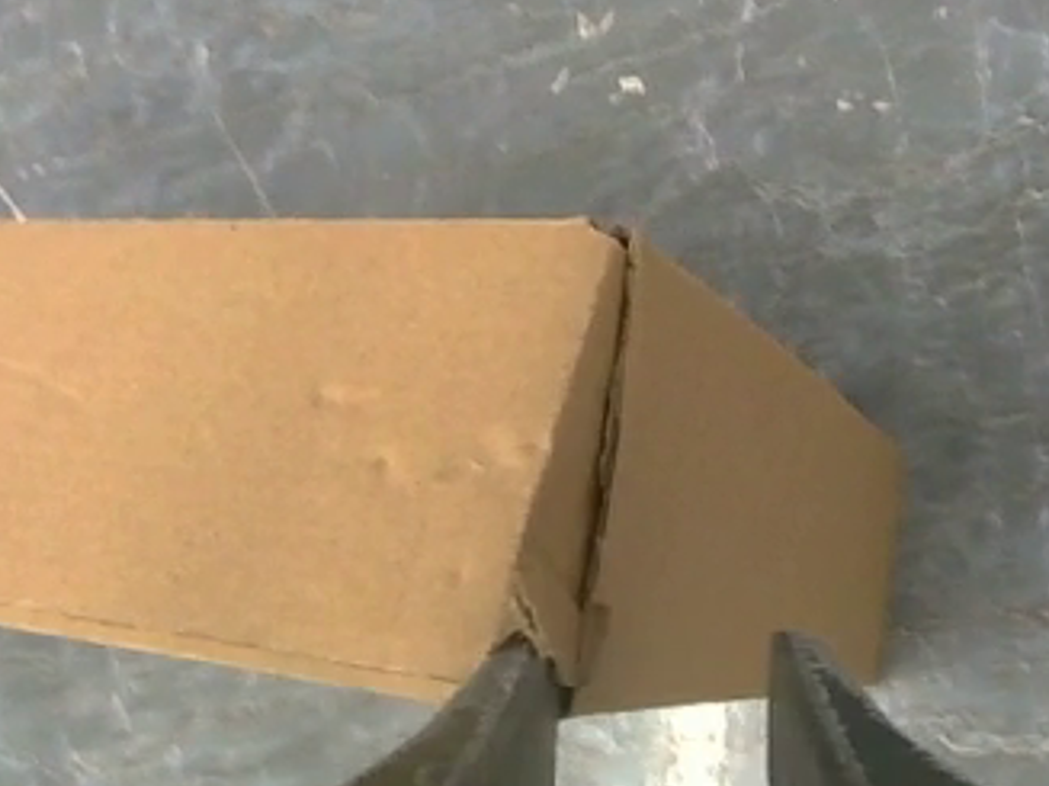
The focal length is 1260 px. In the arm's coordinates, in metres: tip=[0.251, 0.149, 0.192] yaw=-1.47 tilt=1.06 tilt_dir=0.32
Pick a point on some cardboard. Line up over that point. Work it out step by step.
Cardboard: at (351, 450)
Going straight down, the gripper lands at: (925, 668)
Offset right in the image ≈ -0.036 m
Offset up in the image ≈ 0.026 m
Image right, in the arm's axes = (cos(yaw), sin(yaw)) = (cos(-1.47), sin(-1.47)) = (0.101, -0.995)
Image up, in the arm's axes = (-sin(yaw), cos(yaw)) = (0.995, 0.101)
Move = offset right × image right + offset up × image up = -0.036 × (0.101, -0.995) + 0.026 × (0.995, 0.101) = (0.022, 0.038) m
Target = tip + move = (0.251, 0.149) + (0.022, 0.038) = (0.273, 0.187) m
Length of the move = √(0.022² + 0.038²) = 0.044 m
Lined up before the move (within 0.02 m)? 0.044 ≥ 0.02, so no
